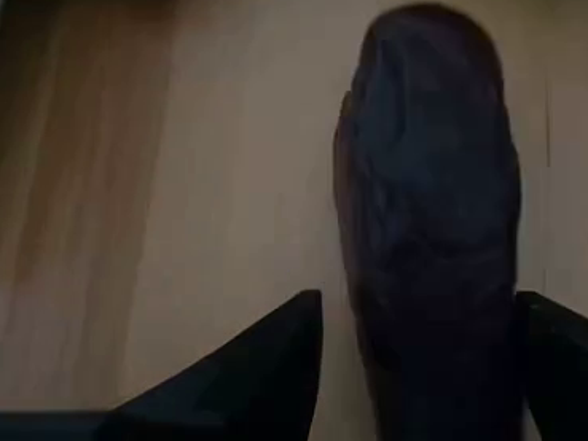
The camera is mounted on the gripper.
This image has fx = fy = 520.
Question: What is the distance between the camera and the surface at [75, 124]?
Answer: Close to 13.5 centimeters.

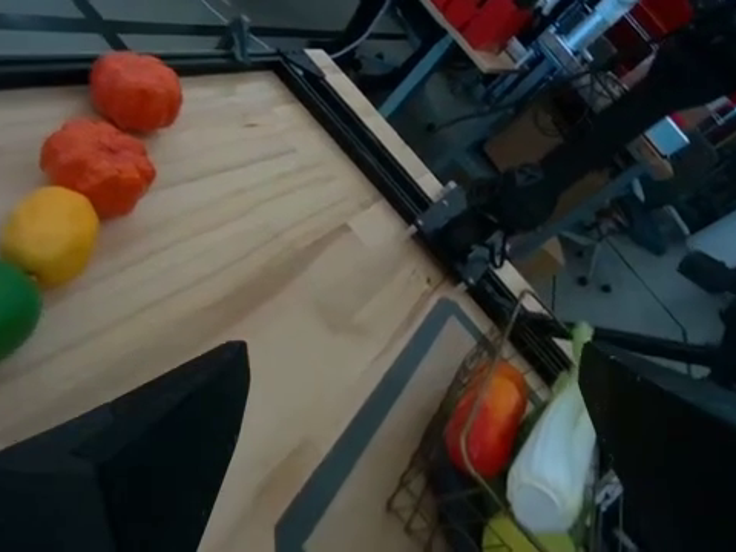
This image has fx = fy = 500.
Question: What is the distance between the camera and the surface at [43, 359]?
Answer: Close to 32.4 centimeters.

